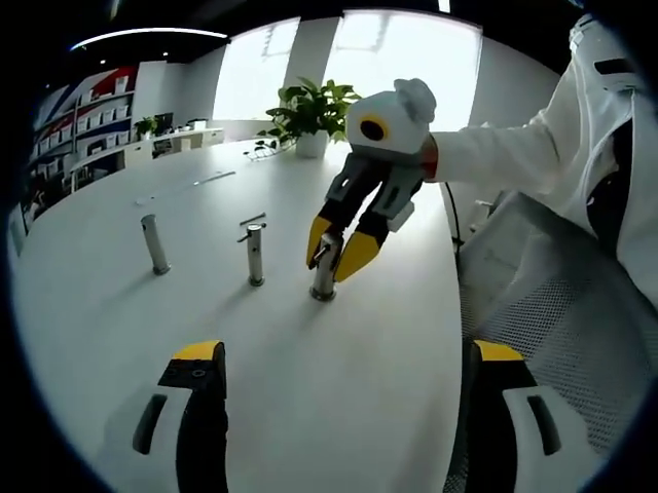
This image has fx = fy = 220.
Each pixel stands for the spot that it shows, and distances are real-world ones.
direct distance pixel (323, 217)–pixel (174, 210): 306 millimetres
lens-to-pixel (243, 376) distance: 127 millimetres
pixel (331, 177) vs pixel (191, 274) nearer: pixel (191, 274)
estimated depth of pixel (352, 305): 213 millimetres
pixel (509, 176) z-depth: 224 millimetres
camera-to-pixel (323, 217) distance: 207 millimetres
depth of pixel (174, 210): 301 millimetres
